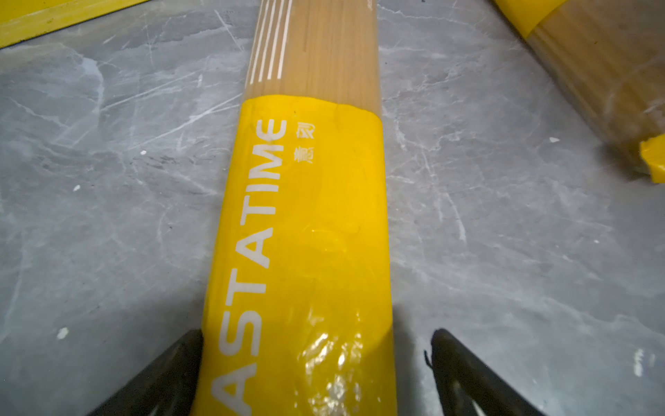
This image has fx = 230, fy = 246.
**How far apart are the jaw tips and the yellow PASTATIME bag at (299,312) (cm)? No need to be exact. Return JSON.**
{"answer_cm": 2}

